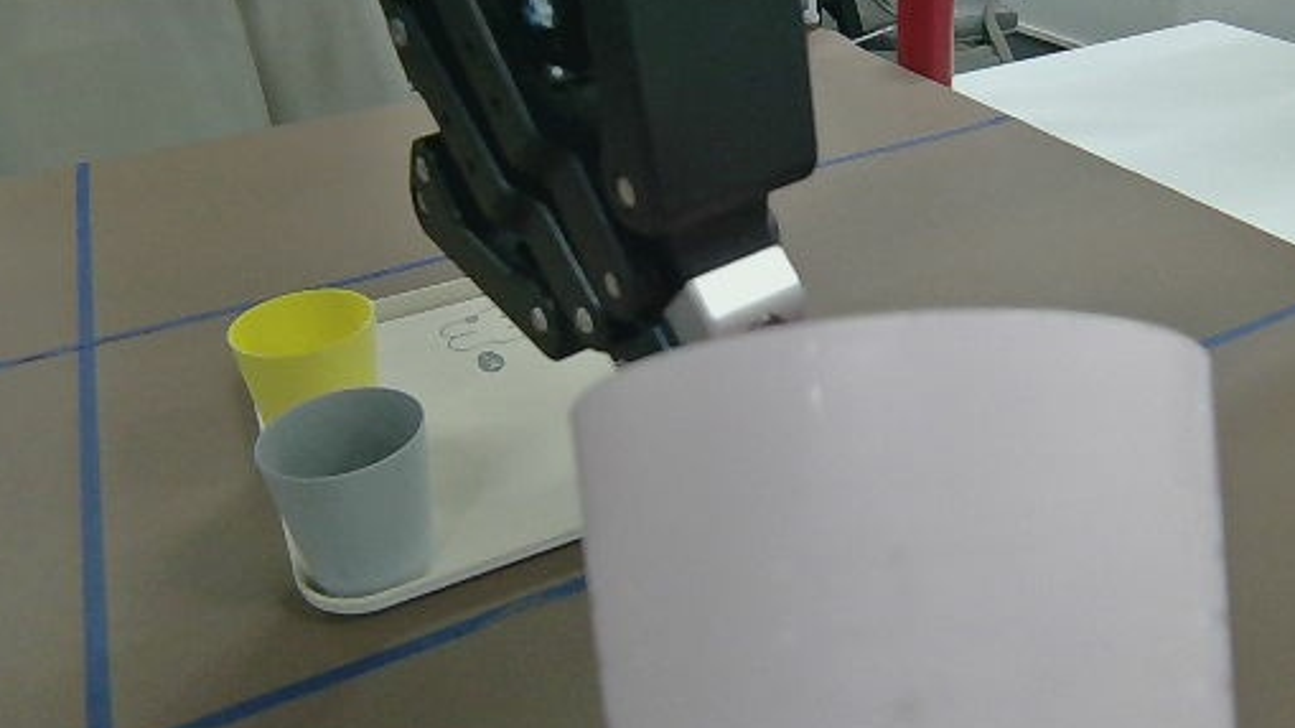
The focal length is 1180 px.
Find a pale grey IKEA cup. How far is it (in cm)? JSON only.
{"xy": [342, 462], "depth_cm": 59.6}
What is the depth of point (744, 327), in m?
0.18
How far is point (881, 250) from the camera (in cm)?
89.8
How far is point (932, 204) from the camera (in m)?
0.97
